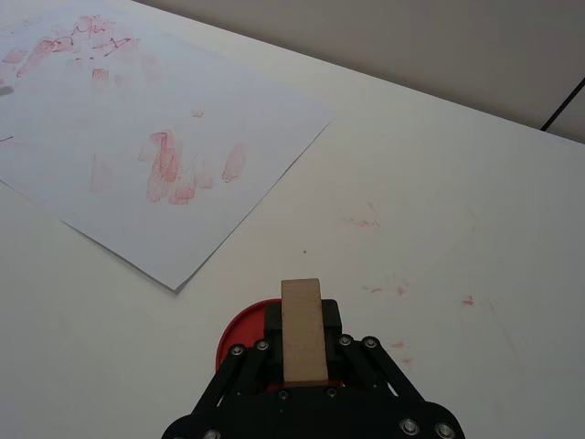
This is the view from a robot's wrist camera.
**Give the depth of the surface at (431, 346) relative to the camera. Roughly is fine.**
207 millimeters

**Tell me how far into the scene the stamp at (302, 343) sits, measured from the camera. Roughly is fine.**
143 millimeters

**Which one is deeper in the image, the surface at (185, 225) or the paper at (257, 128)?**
The paper at (257, 128)

